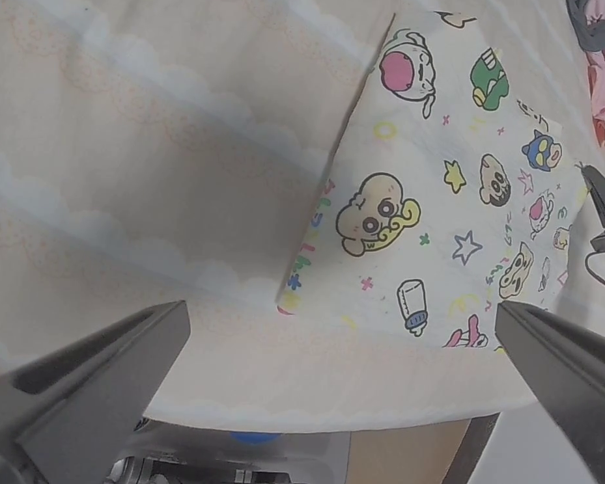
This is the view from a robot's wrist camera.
Input: Distance of the surface at (542, 218) from camera < 60 cm?
[a] No
[b] Yes
Output: b
Input: Identify whichever of the surface at (482, 403) and the surface at (144, 254) lies farther from the camera.
[a] the surface at (144, 254)
[b] the surface at (482, 403)
Output: b
Input: distance from camera to the surface at (596, 62)?
[a] 37 cm
[b] 61 cm
Output: a
Input: distance the surface at (482, 403) and the surface at (144, 254)
[a] 24 cm
[b] 36 cm
[c] 17 cm
Output: b
Input: the depth at the surface at (561, 107)?
[a] 21 cm
[b] 14 cm
[c] 50 cm
[d] 33 cm
Output: d
